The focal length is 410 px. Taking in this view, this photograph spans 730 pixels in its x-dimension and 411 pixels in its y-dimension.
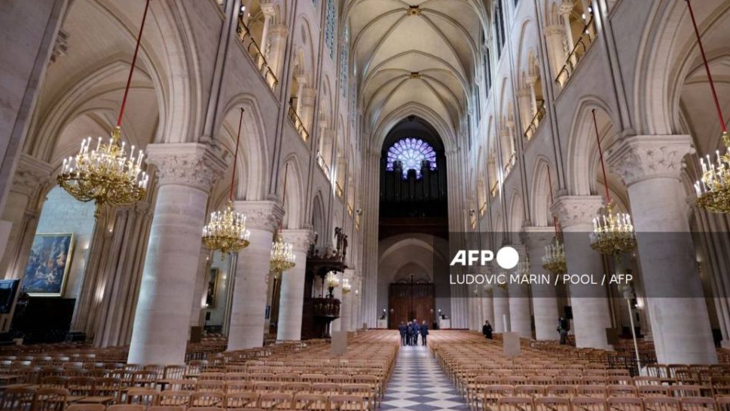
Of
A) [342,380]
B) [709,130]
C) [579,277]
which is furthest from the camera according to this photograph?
[709,130]

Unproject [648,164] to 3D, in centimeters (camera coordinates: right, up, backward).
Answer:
(511, 73, -702)

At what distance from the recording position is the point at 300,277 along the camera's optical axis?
14.0 m

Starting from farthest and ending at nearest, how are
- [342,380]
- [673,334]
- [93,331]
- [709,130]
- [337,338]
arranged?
[93,331], [709,130], [337,338], [673,334], [342,380]

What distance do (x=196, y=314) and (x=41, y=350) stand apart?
1066 cm

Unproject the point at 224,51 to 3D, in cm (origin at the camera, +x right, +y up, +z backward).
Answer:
(-295, 326, -875)

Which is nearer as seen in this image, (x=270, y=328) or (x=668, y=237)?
(x=668, y=237)

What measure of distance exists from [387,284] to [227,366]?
101ft

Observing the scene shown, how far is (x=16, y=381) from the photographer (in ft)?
19.3

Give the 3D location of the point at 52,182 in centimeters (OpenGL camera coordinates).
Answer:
(-1222, 90, -1671)

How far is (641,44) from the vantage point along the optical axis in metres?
7.31

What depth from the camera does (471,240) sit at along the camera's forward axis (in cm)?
2652

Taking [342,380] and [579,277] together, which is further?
[579,277]

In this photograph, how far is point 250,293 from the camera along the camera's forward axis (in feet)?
35.2

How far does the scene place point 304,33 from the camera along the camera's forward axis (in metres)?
15.5

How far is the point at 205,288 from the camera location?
72.4 feet

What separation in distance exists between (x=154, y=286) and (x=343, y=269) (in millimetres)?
11509

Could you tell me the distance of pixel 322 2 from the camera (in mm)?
17457

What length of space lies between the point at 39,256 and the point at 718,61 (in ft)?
89.2

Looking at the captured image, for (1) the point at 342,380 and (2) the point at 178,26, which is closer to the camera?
(1) the point at 342,380

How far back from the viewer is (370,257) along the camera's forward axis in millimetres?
31397

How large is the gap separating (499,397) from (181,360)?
569 cm

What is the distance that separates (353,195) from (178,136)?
1928cm
